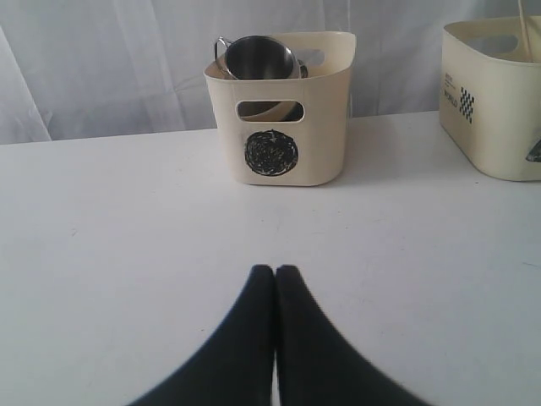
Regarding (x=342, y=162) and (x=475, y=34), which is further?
(x=475, y=34)

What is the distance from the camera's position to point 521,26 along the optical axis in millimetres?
596

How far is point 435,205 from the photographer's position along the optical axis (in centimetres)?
46.6

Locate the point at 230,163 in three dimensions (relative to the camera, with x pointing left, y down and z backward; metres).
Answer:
(0.050, -0.027, -0.535)

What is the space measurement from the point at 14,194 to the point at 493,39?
717 mm

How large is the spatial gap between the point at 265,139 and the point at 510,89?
26.3 cm

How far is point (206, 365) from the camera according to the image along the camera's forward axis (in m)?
0.070

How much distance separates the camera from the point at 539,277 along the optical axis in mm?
362

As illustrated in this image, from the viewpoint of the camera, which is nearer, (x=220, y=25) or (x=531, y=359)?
(x=531, y=359)

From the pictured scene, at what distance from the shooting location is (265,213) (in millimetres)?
484

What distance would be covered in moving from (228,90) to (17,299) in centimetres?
29.3

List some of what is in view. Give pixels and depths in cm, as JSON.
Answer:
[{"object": "white table", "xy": [128, 255], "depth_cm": 43.9}, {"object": "steel mug", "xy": [258, 57], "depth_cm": 51.2}, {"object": "circle bin", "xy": [317, 111], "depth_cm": 45.9}]

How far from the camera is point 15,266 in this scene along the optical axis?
0.439 m

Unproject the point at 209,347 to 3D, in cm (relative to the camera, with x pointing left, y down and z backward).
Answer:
(1.1, 3.0, -7.7)

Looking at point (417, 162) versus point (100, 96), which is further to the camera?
point (100, 96)

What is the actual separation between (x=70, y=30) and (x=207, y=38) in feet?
0.767

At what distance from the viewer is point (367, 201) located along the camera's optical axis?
19.16 inches

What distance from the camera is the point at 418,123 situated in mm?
665
